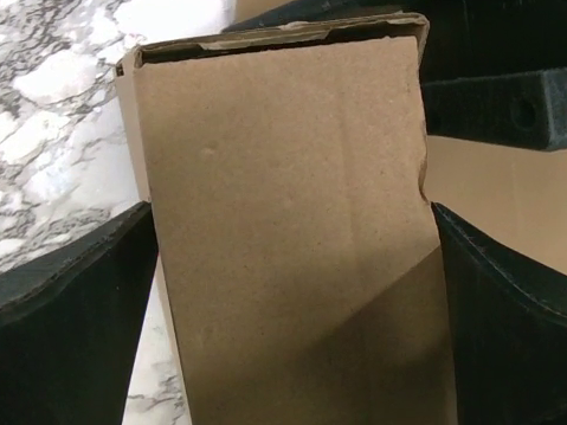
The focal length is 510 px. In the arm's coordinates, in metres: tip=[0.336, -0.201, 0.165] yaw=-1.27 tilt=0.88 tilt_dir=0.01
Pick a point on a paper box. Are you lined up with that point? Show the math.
Paper box: at (283, 131)
Going straight down, the gripper lands at: (291, 214)
Gap right in the picture ≈ -0.014 m
Gap up in the picture ≈ 0.024 m
Picture right, in the arm's axes = (cos(yaw), sin(yaw)) = (cos(-1.27), sin(-1.27)) = (0.296, -0.955)
Picture up, in the arm's axes = (-sin(yaw), cos(yaw)) = (0.955, 0.296)
Move = gap right * picture right + gap up * picture up = -0.014 * (0.296, -0.955) + 0.024 * (0.955, 0.296) = (0.019, 0.020) m
Goal = tip + move = (0.336, -0.201) + (0.019, 0.020) = (0.355, -0.181) m
Distance to move = sqrt(0.019^2 + 0.020^2) = 0.028 m
Lined up (within 0.02 m)? 0.028 >= 0.02, so no
